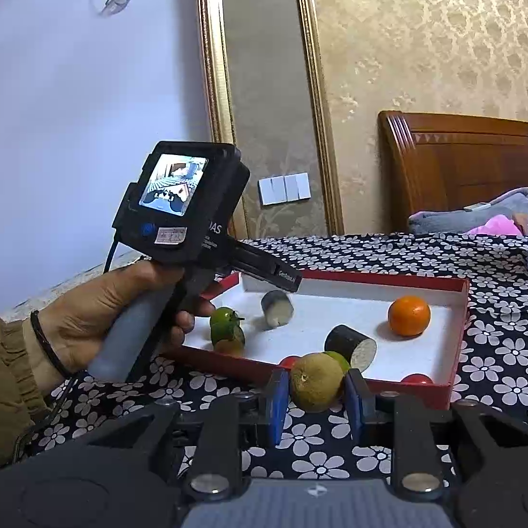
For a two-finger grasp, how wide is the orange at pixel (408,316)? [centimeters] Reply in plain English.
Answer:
The width across the orange at pixel (408,316) works out to 4.3 cm.
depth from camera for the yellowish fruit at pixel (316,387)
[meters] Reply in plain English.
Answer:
The camera is separated from the yellowish fruit at pixel (316,387) by 0.130 m.
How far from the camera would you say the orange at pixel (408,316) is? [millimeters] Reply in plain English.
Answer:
The distance between the lens and the orange at pixel (408,316) is 338 mm.
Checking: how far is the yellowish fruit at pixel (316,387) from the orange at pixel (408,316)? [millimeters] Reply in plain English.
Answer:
The vector from the yellowish fruit at pixel (316,387) to the orange at pixel (408,316) has a length of 226 mm.
